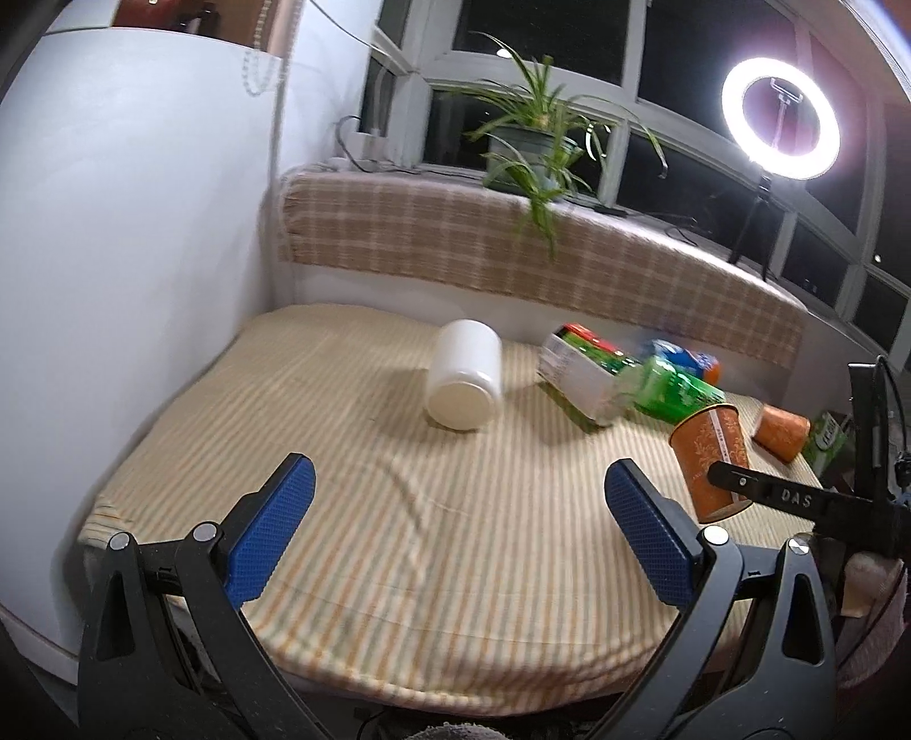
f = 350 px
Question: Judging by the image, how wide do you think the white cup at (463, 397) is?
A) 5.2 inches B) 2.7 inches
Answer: B) 2.7 inches

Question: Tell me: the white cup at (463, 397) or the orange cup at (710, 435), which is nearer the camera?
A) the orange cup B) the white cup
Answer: A) the orange cup

